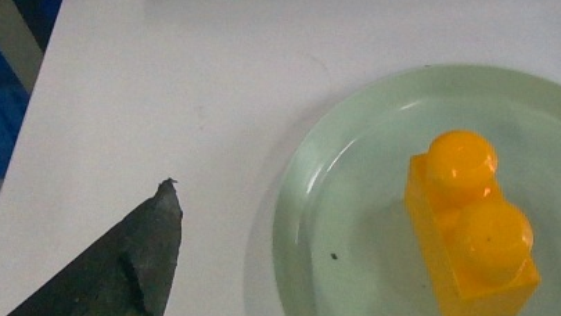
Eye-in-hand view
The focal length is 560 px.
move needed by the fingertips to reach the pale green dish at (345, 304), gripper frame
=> 0.5 inches to the left, 4.8 inches down and 3.1 inches forward.
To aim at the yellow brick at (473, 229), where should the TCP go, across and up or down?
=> 1.3 inches to the right and 2.7 inches down.
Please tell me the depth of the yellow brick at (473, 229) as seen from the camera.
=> 7.5 inches.
